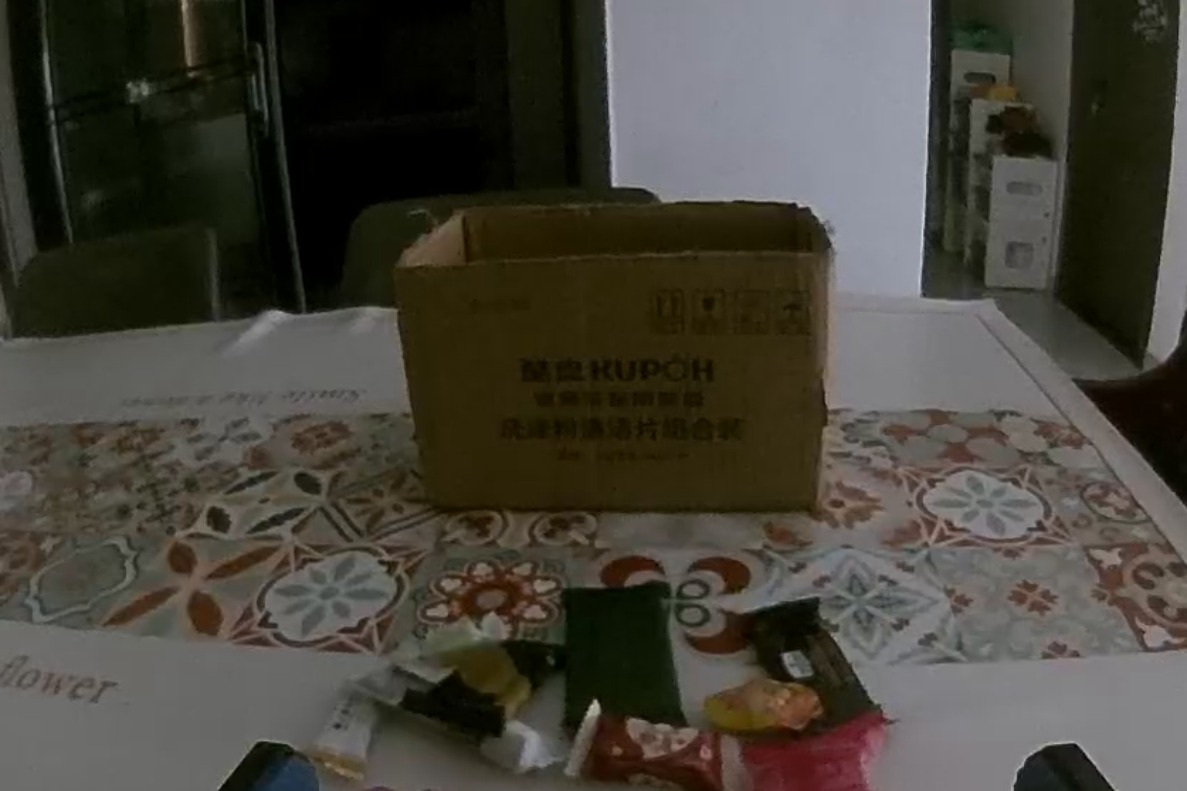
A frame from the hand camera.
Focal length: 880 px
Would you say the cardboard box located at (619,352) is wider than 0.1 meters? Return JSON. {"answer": true}
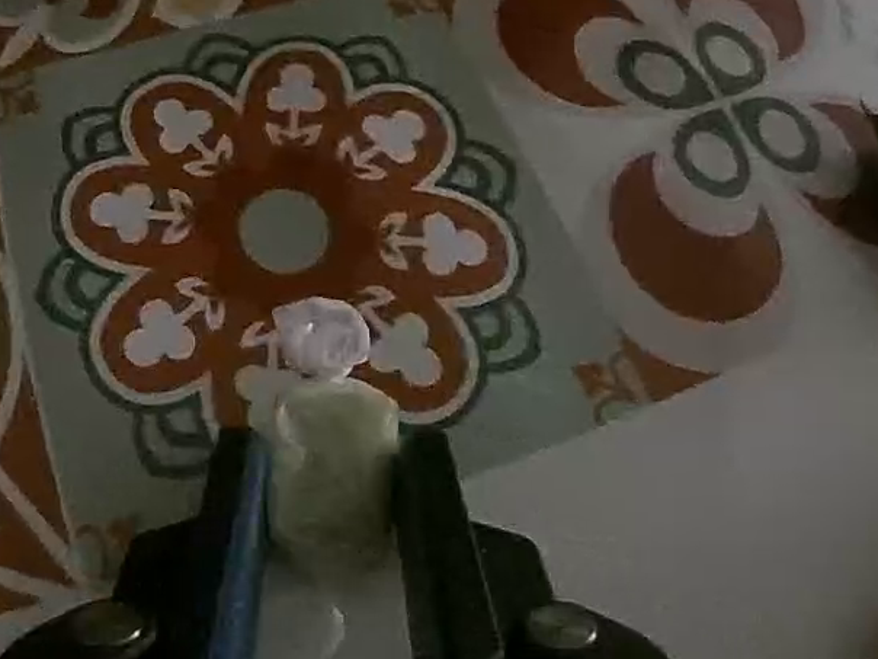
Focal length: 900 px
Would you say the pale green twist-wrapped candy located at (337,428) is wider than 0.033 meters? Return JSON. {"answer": false}
